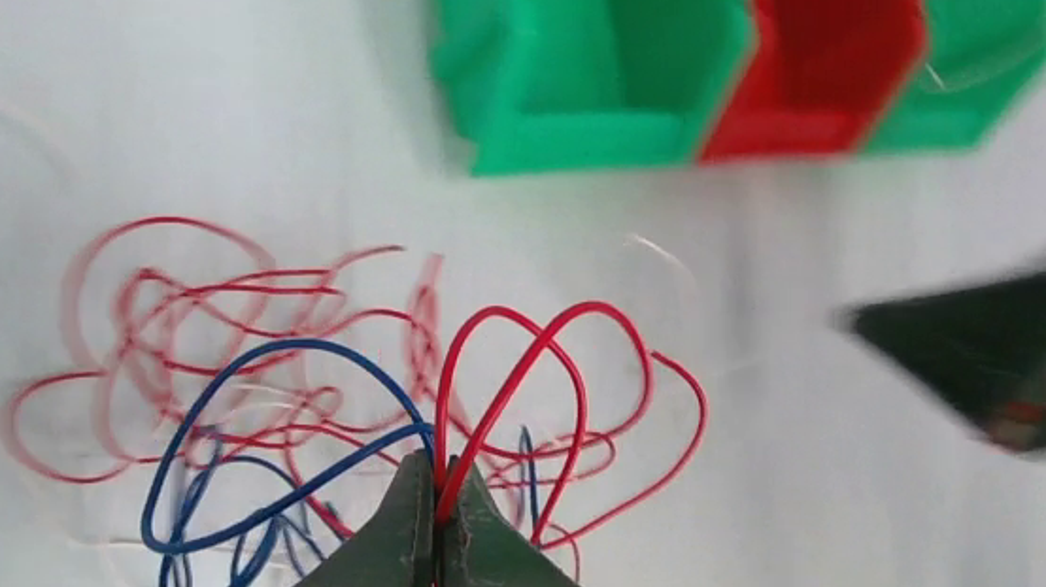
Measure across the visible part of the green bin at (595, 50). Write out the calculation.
Actual size ≈ 13.6 cm
Edge pixels: (434, 51), (755, 41)
Size in the image = sqrt((755 - 434)^2 + (51 - 41)^2) = 321 px
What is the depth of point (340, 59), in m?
0.317
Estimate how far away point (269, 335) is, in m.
0.299
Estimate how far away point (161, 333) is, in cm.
28.2
